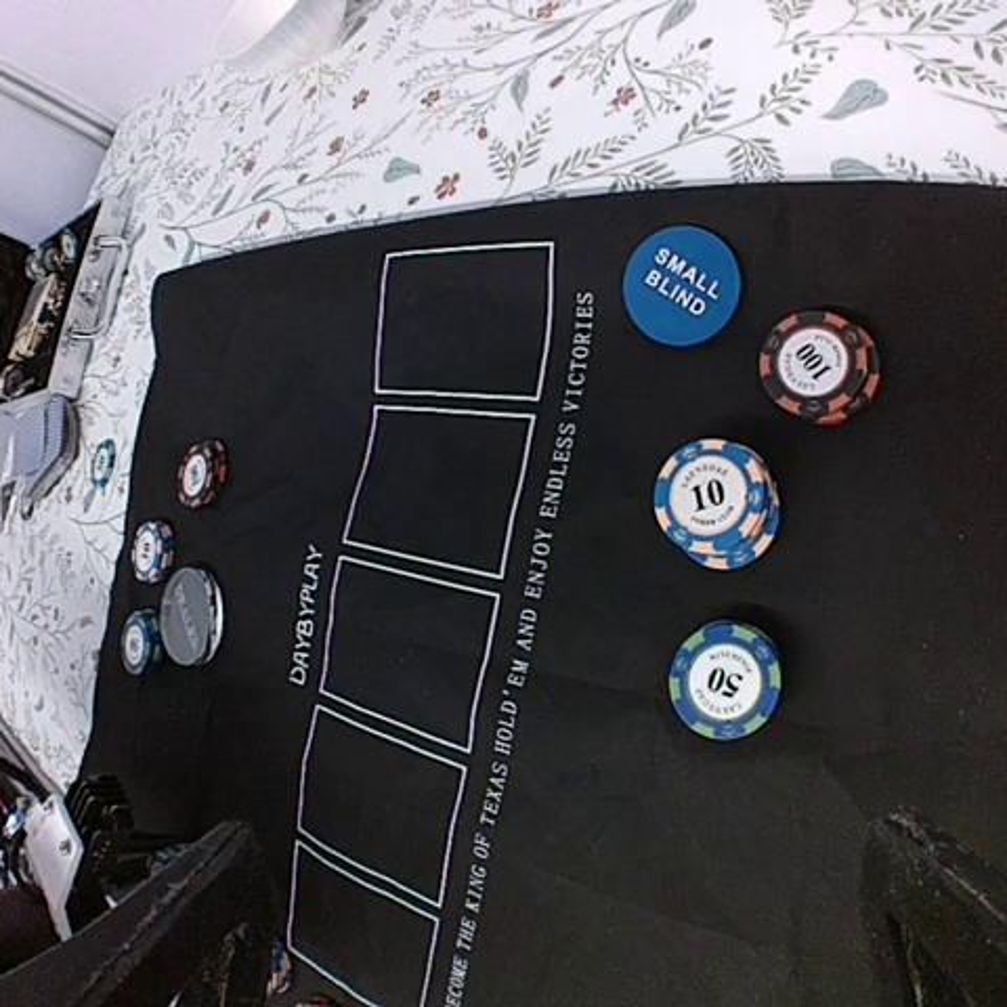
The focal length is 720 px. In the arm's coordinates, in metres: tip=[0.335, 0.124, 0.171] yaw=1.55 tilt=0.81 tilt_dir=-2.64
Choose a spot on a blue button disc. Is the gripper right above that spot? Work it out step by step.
Blue button disc: at (682, 277)
Going straight down, the gripper lands at: (781, 741)
Error right in the image ≈ -0.021 m
Error up in the image ≈ 0.176 m
Image right, in the arm's axes = (cos(yaw), sin(yaw)) = (cos(1.55), sin(1.55)) = (0.021, 1.000)
Image up, in the arm's axes = (-sin(yaw), cos(yaw)) = (-1.000, 0.021)
Move = error right * image right + error up * image up = -0.021 * (0.021, 1.000) + 0.176 * (-1.000, 0.021) = (-0.176, -0.017) m
Target = tip + move = (0.335, 0.124) + (-0.176, -0.017) = (0.159, 0.107) m
Distance to move = sqrt((-0.176)^2 + (-0.017)^2) = 0.177 m
Lined up (within 0.02 m)? 0.177 >= 0.02, so no
